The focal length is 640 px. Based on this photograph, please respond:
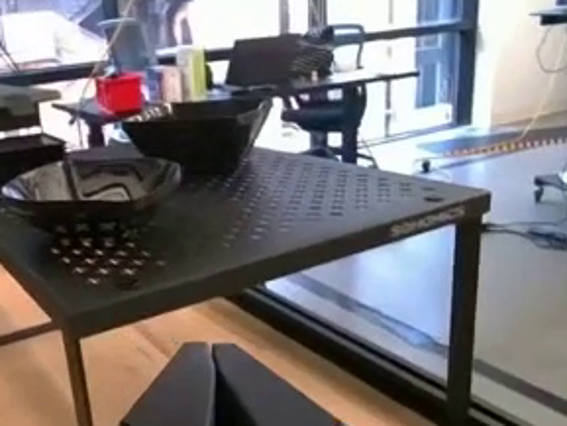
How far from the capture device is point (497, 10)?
15.950 ft

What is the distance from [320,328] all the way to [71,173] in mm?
250

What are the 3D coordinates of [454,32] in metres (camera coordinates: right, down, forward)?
(1.157, -1.259, 4.899)

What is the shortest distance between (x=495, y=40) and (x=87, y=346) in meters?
4.887

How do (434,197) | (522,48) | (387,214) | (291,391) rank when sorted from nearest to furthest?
(291,391) → (387,214) → (434,197) → (522,48)

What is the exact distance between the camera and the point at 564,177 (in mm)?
3588

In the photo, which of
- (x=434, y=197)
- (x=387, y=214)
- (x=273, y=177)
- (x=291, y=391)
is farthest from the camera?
(x=273, y=177)

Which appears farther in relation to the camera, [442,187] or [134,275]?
[442,187]

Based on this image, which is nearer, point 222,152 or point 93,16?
point 222,152

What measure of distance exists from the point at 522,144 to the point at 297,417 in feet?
17.111

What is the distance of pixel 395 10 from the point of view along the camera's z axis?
4603 millimetres

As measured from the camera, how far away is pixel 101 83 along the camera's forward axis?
8.000 ft

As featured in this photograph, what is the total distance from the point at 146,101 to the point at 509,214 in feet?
6.649

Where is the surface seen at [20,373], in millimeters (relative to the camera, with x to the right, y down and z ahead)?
(-205, 126, 464)

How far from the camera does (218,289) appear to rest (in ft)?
0.850

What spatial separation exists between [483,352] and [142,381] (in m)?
1.925

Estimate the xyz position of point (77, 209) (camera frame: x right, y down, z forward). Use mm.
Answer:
(-95, -2, 284)

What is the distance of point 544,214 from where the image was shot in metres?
3.533

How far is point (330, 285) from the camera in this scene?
277.8 cm

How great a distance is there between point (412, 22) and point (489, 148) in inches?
41.21

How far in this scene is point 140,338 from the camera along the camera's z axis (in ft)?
1.712

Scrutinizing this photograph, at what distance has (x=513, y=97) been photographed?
200.78 inches

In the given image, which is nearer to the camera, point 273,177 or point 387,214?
point 387,214
